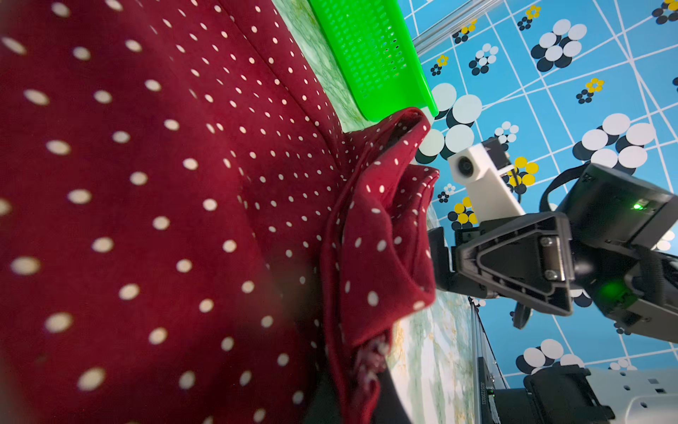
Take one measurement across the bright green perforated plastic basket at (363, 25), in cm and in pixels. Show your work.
True size ≈ 10.0 cm
Edges: (341, 70), (412, 42)
Size in the image = sqrt((412 - 341)^2 + (70 - 42)^2) = 76 px
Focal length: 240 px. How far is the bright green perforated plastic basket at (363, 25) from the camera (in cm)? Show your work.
Distance = focal length * true size / size in the image = 240 * 10.0 / 76 = 31.6 cm
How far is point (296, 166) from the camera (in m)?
0.141
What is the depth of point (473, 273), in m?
0.156
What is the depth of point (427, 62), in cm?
75.8
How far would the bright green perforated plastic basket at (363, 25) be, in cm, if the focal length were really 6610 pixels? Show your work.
Distance = focal length * true size / size in the image = 6610 * 10.0 / 76 = 869.7 cm
